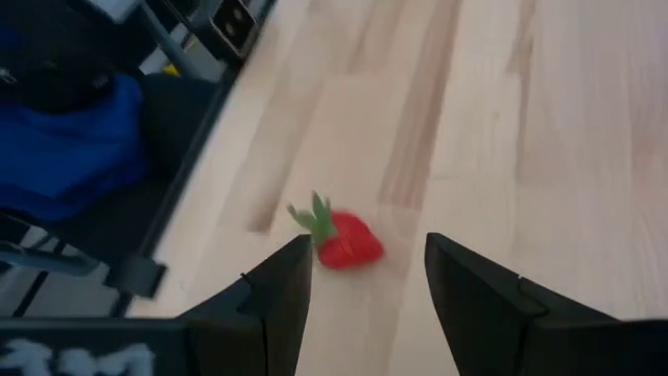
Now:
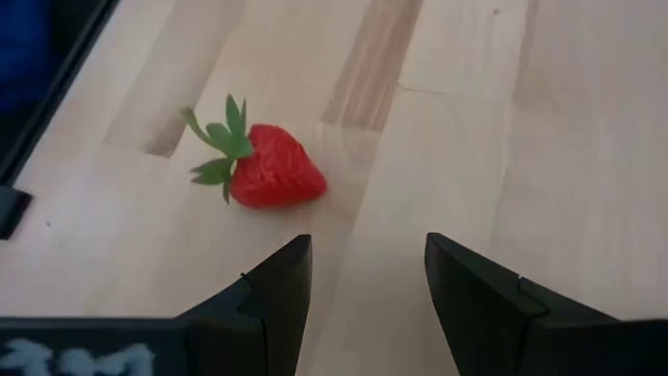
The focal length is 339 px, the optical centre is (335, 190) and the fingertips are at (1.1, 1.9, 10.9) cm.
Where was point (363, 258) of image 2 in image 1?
[414, 306]
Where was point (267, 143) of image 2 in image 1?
[342, 225]
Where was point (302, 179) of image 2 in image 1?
[365, 246]
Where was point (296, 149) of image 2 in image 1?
[362, 226]
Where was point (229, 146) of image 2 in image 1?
[316, 229]
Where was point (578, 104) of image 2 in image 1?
[564, 179]
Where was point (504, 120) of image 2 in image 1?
[510, 194]
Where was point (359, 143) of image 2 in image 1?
[405, 218]
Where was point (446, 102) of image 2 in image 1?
[466, 184]
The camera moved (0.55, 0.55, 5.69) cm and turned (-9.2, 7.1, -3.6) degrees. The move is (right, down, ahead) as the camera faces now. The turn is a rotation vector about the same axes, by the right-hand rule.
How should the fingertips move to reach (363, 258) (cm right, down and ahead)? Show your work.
Match in image 1: (414, 306)
Lens distortion: small
With the camera's turn undone = (414, 306) rotated by (9.2, -7.1, 3.6) degrees = (363, 249)
Shift in y = 249 − 258 = -9 px, too small to triangulate
Depth by eye ≈ 12.5 cm
Right of the camera = (x − centre x) × depth / focal length = (363 − 335) × 12.5 / 339 = 1.0 cm
Down from the camera = (y − centre y) × depth / focal length = (258 − 190) × 12.5 / 339 = 2.5 cm
From the fingertips = (right, down, depth) − fingertips = (1.0, 2.5, 12.5) − (1.1, 1.9, 10.9) = (-0.1, 0.6, 1.6) cm
Between the fingers? maybe
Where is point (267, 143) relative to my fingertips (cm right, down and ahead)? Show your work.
Match in image 1: (342, 225)
Lens distortion: small
With the camera's turn undone = (342, 225) rotated by (9.2, -7.1, 3.6) degrees = (299, 169)
Shift in x = 299 − 267 = 32 px
Pixels from centre = 299 − 335 = -36 px
Depth = (focal length × move right − pixels from centre × move ahead) / shift = (339 × 0.55 − (-36) × 5.69) / 32 = (186.45 − (-204.84)) / 32 = 391.29 / 32 = 12.2 cm
Right of the camera = (x − centre x) × depth / focal length = (267 − 335) × 12.2 / 339 = -2.4 cm
Down from the camera = (y − centre y) × depth / focal length = (143 − 190) × 12.2 / 339 = -1.7 cm
From the fingertips = (right, down, depth) − fingertips = (-2.4, -1.7, 12.2) − (1.1, 1.9, 10.9) = (-3.5, -3.6, 1.3) cm
Between the fingers? no
